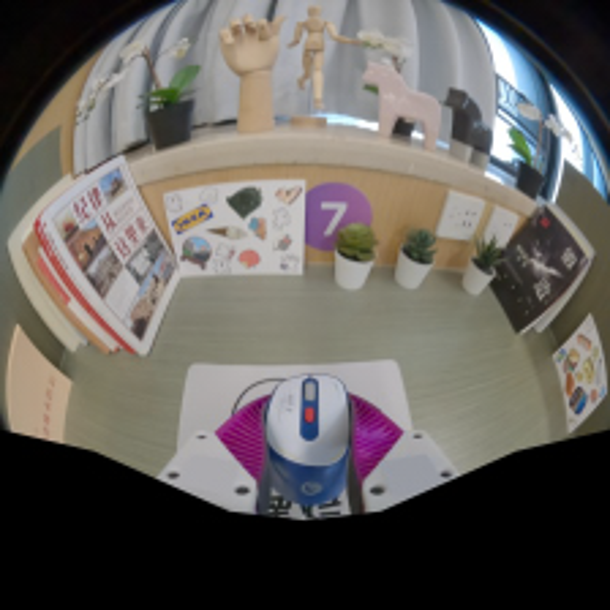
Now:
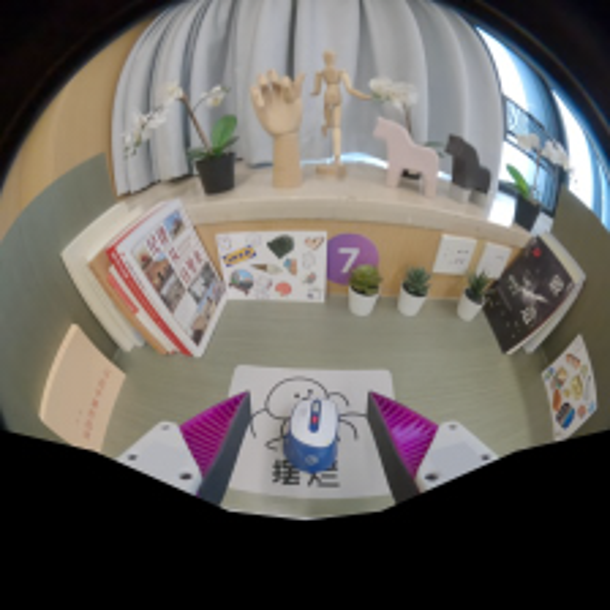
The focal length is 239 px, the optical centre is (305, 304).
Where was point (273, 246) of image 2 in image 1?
[235, 202]
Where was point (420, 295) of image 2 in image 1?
[425, 262]
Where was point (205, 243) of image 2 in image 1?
[151, 206]
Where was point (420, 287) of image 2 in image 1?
[425, 252]
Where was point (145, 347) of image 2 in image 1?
[89, 346]
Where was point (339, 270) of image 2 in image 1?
[321, 232]
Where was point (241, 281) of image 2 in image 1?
[195, 252]
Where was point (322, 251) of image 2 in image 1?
[299, 207]
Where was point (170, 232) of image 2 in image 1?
[105, 194]
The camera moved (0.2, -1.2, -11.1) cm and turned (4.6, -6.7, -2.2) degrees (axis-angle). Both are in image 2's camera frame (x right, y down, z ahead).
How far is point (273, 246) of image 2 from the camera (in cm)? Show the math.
Match in image 1: (235, 202)
Lens distortion: too large to triangulate
Depth: about 43.1 cm
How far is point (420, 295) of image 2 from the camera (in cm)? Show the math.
Match in image 1: (425, 262)
Lens distortion: too large to triangulate
Depth: about 43.3 cm
